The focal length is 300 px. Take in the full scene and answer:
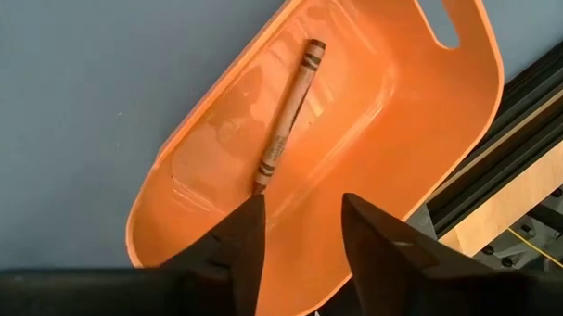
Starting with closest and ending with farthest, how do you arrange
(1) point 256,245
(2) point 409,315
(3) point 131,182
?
1. (2) point 409,315
2. (1) point 256,245
3. (3) point 131,182

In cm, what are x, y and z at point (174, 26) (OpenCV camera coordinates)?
(-4.6, -5.7, 12.9)

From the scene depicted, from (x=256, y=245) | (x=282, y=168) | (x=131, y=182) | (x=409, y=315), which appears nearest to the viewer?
(x=409, y=315)

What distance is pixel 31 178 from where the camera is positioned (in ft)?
0.429

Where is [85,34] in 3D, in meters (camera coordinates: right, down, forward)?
(-0.078, -0.049, 0.118)

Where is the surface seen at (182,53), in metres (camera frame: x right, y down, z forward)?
(-0.044, -0.047, 0.134)

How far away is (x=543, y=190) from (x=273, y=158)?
0.307 metres

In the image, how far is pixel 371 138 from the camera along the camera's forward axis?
17.8cm

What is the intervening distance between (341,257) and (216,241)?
3.95 inches

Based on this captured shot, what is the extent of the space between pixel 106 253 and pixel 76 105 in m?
0.080

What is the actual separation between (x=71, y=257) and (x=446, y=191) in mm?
256

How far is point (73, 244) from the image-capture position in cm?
14.9

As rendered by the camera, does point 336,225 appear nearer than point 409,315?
No

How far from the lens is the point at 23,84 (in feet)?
0.383

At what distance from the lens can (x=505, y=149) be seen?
0.239 meters

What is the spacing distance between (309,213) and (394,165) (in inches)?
2.15

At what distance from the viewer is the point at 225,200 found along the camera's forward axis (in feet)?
0.550

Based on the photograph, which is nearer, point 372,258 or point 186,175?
point 372,258

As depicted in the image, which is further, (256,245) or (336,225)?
(336,225)

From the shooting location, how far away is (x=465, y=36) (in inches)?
4.76

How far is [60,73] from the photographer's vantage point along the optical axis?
12.0 centimetres

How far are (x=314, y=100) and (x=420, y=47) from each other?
0.184ft

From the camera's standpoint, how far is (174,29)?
0.129 metres
